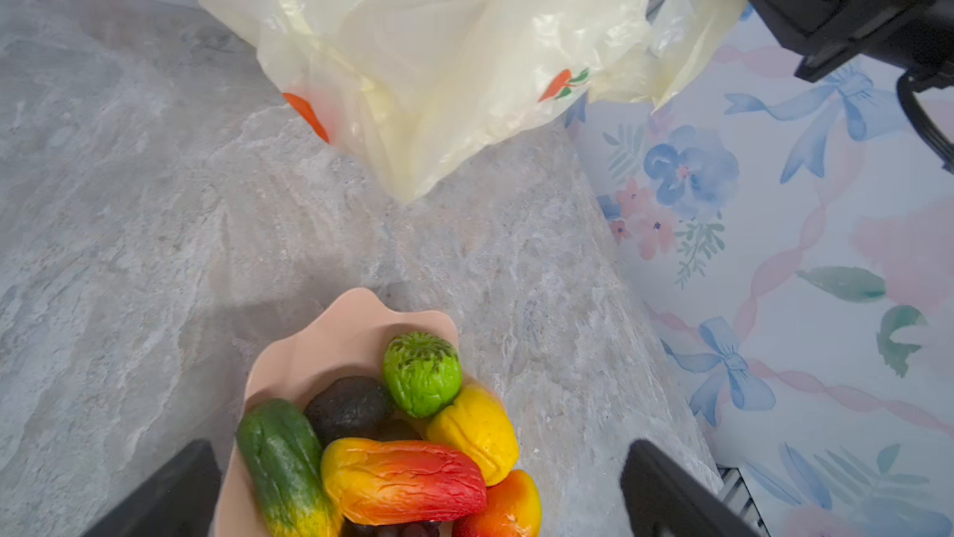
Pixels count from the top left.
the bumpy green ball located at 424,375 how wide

65 mm.

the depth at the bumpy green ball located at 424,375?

351 mm.

